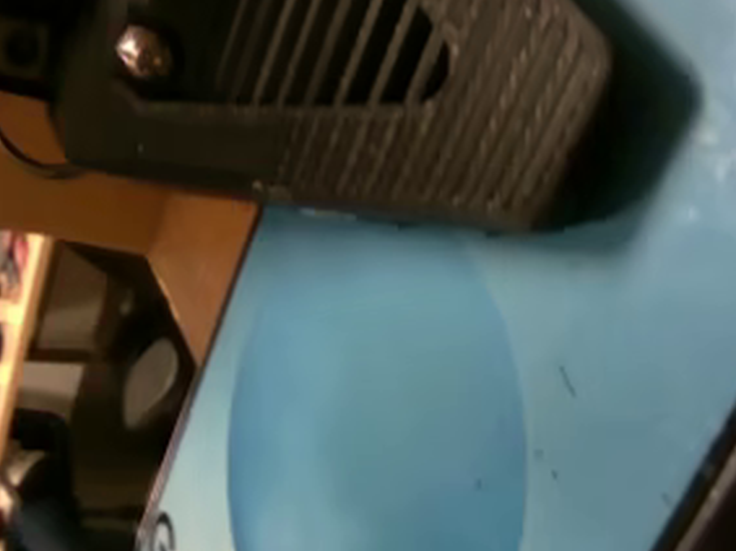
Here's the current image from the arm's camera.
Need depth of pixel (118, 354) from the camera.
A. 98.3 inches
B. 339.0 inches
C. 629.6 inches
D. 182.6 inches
A. 98.3 inches
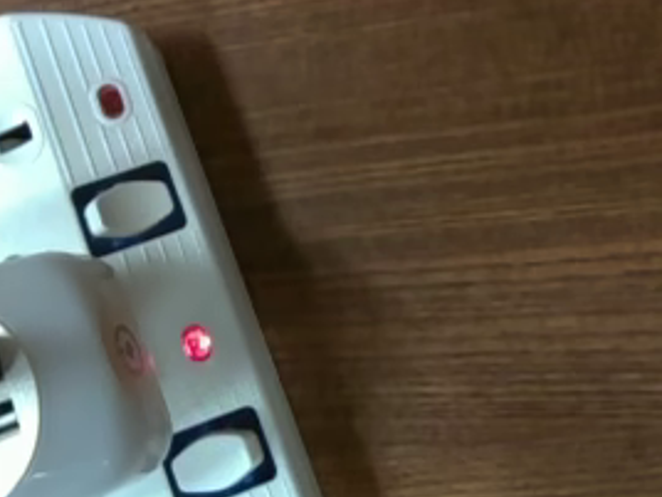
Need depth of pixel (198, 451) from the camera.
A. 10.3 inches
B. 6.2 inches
B. 6.2 inches
